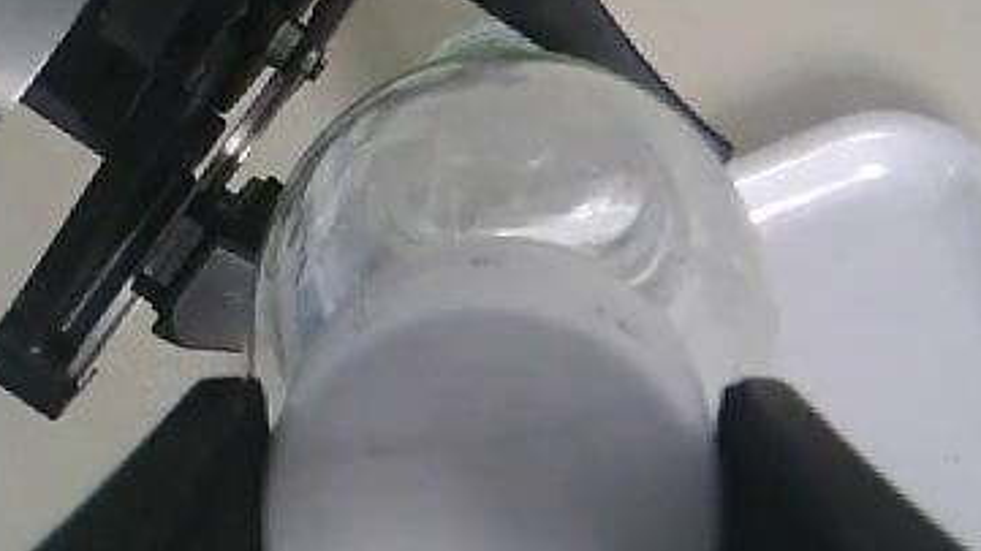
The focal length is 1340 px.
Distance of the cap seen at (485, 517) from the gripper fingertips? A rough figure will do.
Approx. 2 cm

